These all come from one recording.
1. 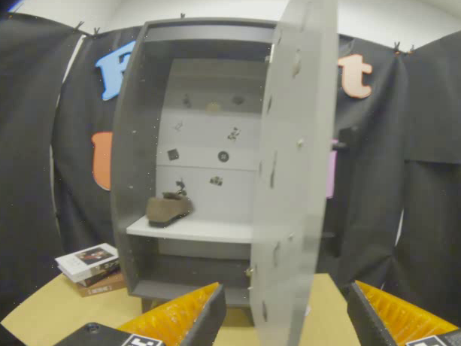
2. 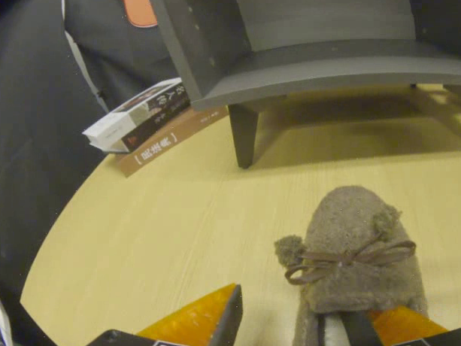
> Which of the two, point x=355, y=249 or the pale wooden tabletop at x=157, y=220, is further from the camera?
the pale wooden tabletop at x=157, y=220
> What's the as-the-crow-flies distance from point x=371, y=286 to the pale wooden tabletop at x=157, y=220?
28.0 cm
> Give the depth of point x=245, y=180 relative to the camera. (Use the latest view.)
31.7 cm
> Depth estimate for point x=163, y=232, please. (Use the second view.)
29.3 cm
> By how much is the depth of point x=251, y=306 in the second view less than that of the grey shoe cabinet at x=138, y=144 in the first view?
53.5 cm
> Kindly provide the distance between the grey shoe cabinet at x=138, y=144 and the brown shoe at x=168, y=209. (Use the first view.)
24.4 cm
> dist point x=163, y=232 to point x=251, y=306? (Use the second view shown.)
16.0 cm
